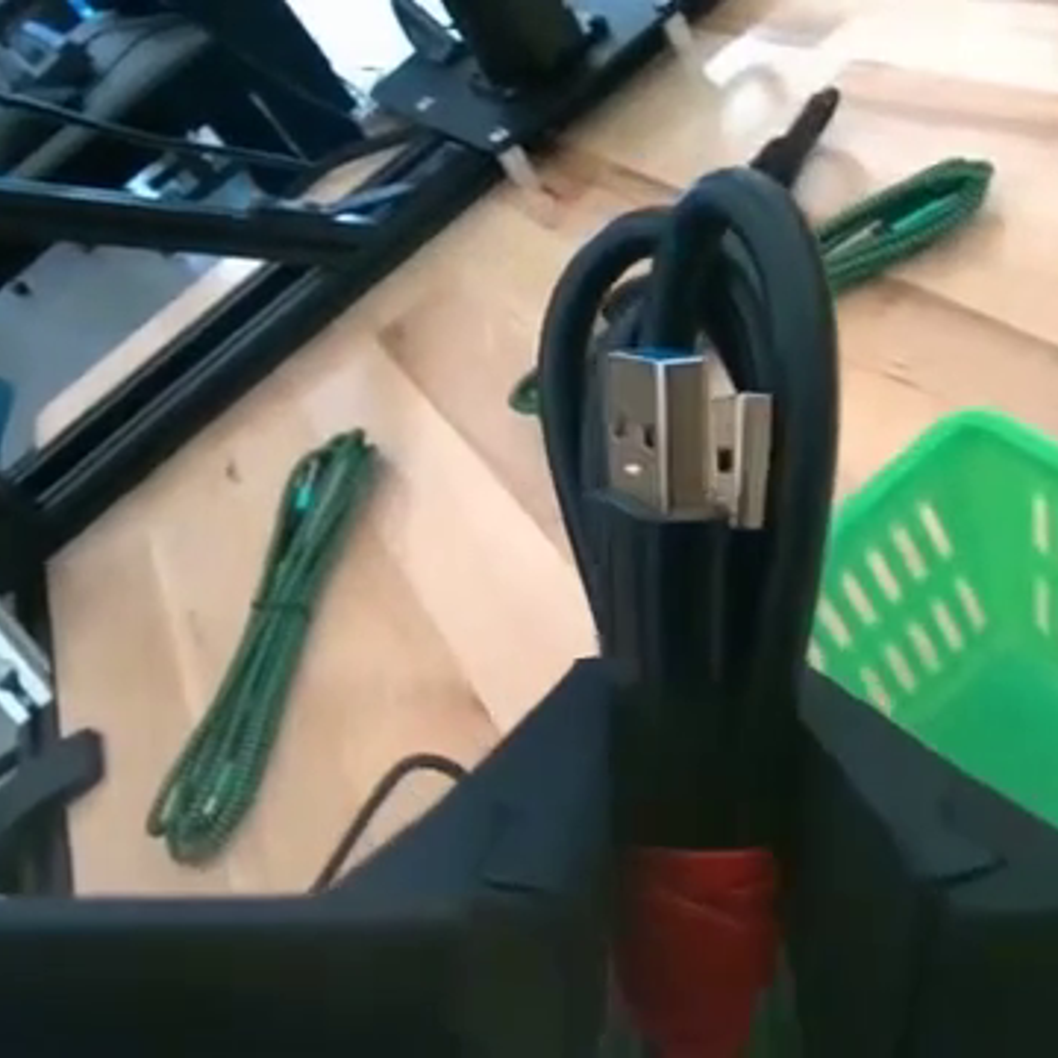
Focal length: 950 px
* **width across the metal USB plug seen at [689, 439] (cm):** 1.4
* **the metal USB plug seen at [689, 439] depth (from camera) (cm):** 8.1
